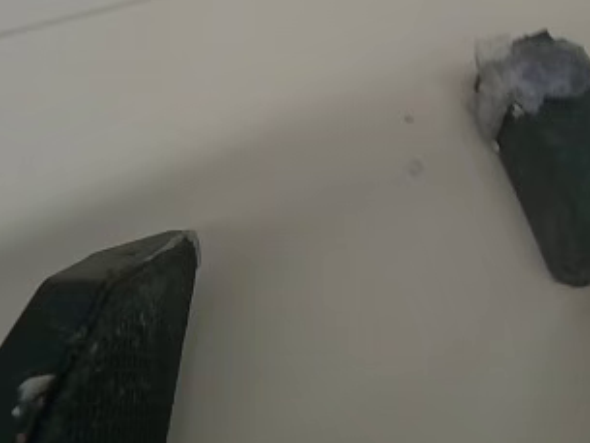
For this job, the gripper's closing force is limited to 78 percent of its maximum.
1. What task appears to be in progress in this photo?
No specific task is evident.
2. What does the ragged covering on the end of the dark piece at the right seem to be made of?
It seems to be made of a crumpled, greyish material resembling torn tape or foam.
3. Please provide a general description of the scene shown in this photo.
The photo shows a pale, mostly bare surface with soft shadows and a few small marks. A dark, angular piece with a pointed tip enters from the lower left, and another dark piece with ragged greyish material at its end appears at the upper right.
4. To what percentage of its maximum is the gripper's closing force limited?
The closing force is limited to 78 percent of its maximum.
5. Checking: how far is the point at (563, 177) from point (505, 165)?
1.5 cm
